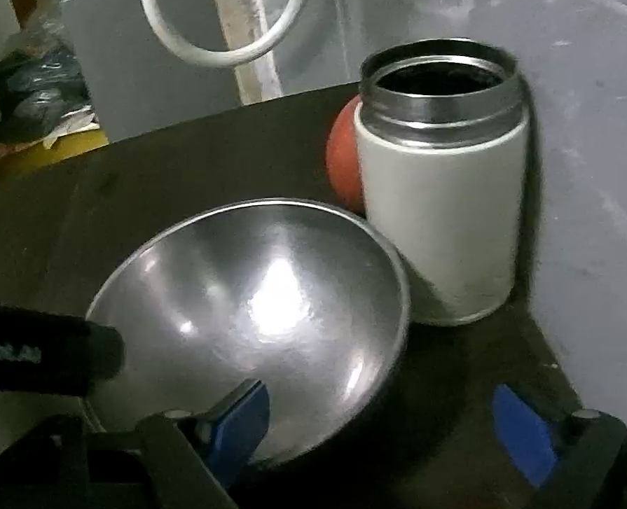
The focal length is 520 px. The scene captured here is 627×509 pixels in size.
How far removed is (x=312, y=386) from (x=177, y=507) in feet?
0.397

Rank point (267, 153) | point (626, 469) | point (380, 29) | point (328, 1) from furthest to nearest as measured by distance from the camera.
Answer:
point (328, 1) → point (380, 29) → point (267, 153) → point (626, 469)

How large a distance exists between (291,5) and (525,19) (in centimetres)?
41.9

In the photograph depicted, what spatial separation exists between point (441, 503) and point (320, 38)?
23.25 inches

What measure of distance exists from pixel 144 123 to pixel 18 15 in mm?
1057

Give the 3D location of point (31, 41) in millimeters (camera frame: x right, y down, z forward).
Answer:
(-974, -710, 1463)

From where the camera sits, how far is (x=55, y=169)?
418 mm

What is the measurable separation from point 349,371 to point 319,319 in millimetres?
28

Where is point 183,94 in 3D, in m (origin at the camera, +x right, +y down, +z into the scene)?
(-0.281, -0.334, 1.036)

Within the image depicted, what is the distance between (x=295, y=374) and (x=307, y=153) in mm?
193

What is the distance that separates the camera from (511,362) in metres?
0.198

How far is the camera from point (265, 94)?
68.2 cm

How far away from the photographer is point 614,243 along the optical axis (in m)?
0.139

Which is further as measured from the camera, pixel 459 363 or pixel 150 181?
pixel 150 181

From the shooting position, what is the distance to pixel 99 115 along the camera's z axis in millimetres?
1022

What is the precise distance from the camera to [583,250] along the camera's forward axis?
0.161 meters

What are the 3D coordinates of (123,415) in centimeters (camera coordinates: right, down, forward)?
(-6.7, 5.5, 16.6)

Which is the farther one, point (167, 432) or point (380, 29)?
point (380, 29)

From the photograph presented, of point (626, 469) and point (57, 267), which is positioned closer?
point (626, 469)

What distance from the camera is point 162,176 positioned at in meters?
0.362

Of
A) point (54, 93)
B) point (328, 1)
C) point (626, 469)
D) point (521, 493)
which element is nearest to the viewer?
point (626, 469)

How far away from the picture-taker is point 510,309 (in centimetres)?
21.8

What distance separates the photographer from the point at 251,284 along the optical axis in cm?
22.1
